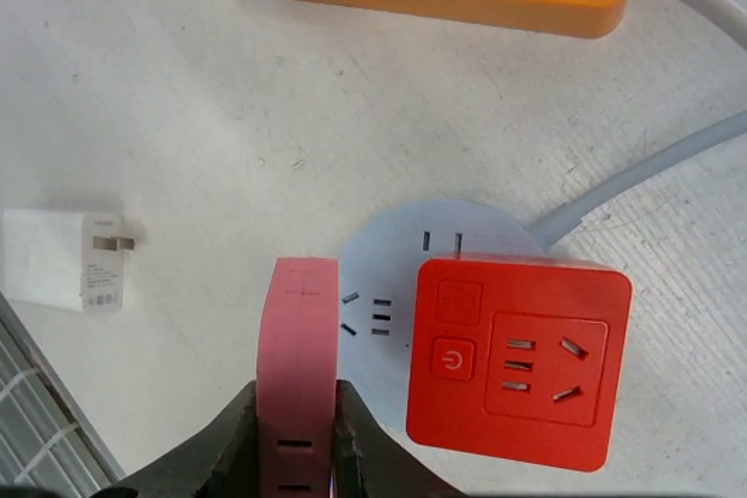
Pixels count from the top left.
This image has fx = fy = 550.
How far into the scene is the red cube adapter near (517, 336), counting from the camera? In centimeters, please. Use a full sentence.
In this image, the depth of the red cube adapter near (517, 336) is roughly 16.0cm.
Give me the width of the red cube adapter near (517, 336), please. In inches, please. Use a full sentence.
The width across the red cube adapter near (517, 336) works out to 2.3in.
